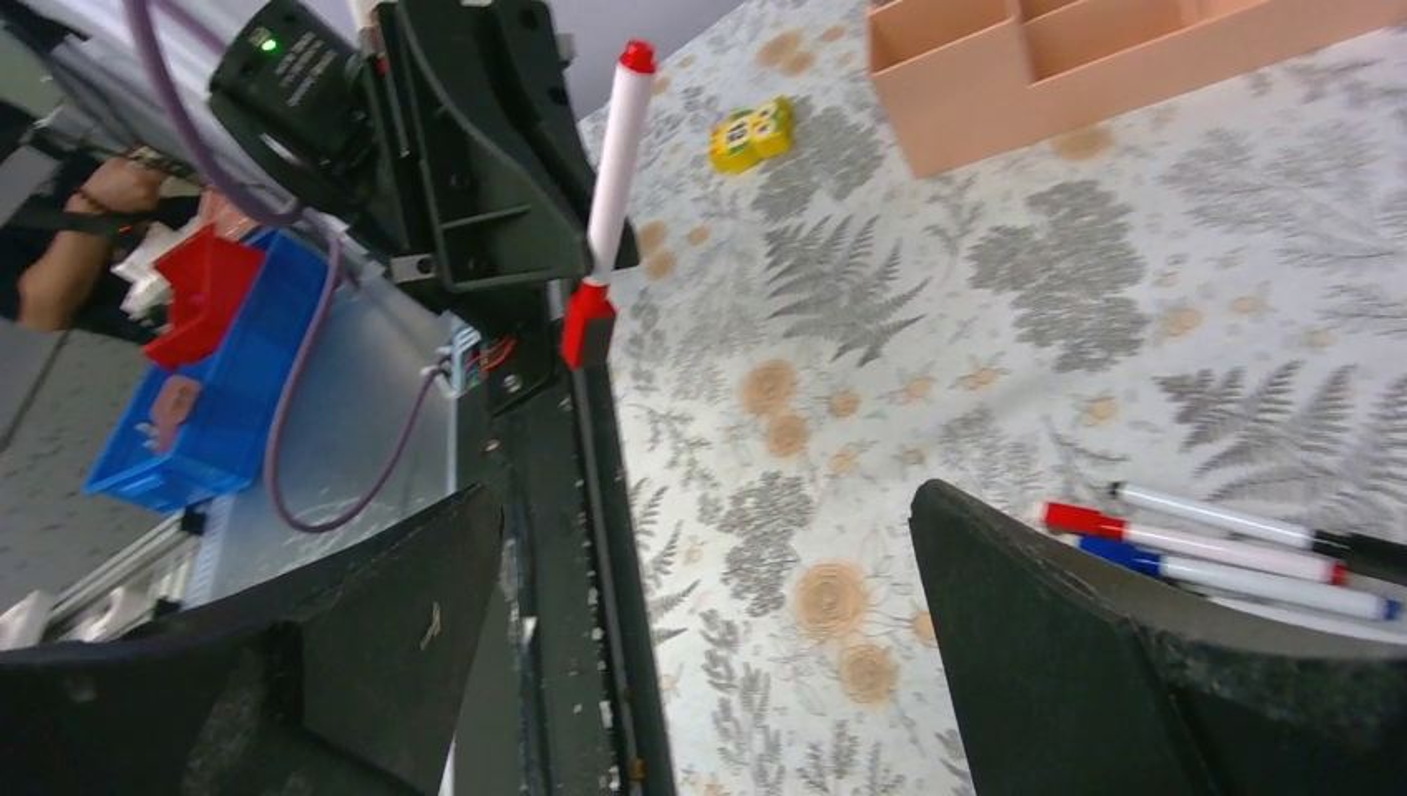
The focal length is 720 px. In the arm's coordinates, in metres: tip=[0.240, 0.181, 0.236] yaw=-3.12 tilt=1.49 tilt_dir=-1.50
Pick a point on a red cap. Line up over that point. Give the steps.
Red cap: pixel (1082, 521)
Going straight down, the gripper lands at: (975, 704)
Error right in the picture: about 0.063 m
Error up in the picture: about 0.068 m
Picture right, in the arm's axes = (cos(yaw), sin(yaw)) = (cos(-3.12), sin(-3.12)) = (-1.000, -0.022)
Picture up, in the arm's axes = (-sin(yaw), cos(yaw)) = (0.022, -1.000)
Move = error right * picture right + error up * picture up = 0.063 * (-1.000, -0.022) + 0.068 * (0.022, -1.000) = (-0.062, -0.069) m
New position = tip + move = (0.240, 0.181) + (-0.062, -0.069) = (0.178, 0.112) m
Distance to move = sqrt((-0.062)^2 + (-0.069)^2) = 0.093 m
Lined up before the move (within 0.02 m)? 0.093 >= 0.02, so no
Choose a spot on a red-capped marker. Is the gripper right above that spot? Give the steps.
Red-capped marker: pixel (588, 324)
Going straight down, the gripper lands at: (975, 704)
Error right in the picture: about -0.052 m
Error up in the picture: about 0.080 m
Picture right, in the arm's axes = (cos(yaw), sin(yaw)) = (cos(-3.12), sin(-3.12)) = (-1.000, -0.022)
Picture up, in the arm's axes = (-sin(yaw), cos(yaw)) = (0.022, -1.000)
Move = error right * picture right + error up * picture up = -0.052 * (-1.000, -0.022) + 0.080 * (0.022, -1.000) = (0.054, -0.079) m
New position = tip + move = (0.240, 0.181) + (0.054, -0.079) = (0.294, 0.102) m
Distance to move = sqrt(0.054^2 + (-0.079)^2) = 0.096 m
Lined up (within 0.02 m)? 0.096 >= 0.02, so no
